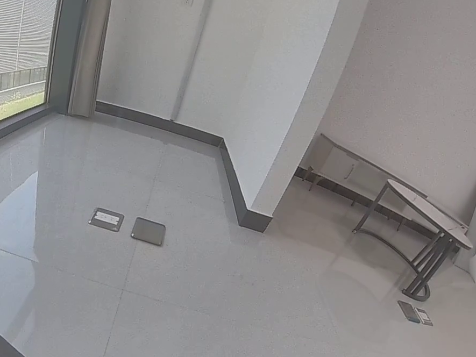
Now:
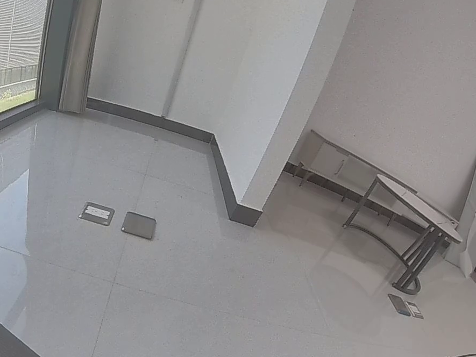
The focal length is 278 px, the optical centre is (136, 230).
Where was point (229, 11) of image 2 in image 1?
[238, 14]
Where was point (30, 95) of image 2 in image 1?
[40, 98]
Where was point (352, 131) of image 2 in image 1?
[362, 136]
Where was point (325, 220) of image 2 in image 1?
[335, 225]
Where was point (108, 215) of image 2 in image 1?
[117, 221]
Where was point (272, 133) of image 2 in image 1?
[283, 138]
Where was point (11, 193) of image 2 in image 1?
[19, 198]
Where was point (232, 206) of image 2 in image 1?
[241, 211]
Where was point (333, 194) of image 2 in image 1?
[343, 199]
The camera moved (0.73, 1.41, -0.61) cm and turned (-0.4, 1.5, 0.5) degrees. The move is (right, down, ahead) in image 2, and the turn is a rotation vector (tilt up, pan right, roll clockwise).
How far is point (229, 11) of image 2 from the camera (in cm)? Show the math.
In image 1: (238, 14)
Lens distortion: too large to triangulate
Estimated depth ~ 167.4 cm
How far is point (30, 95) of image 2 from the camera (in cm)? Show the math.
In image 1: (40, 98)
Lens distortion: too large to triangulate
Estimated depth ~ 183.6 cm
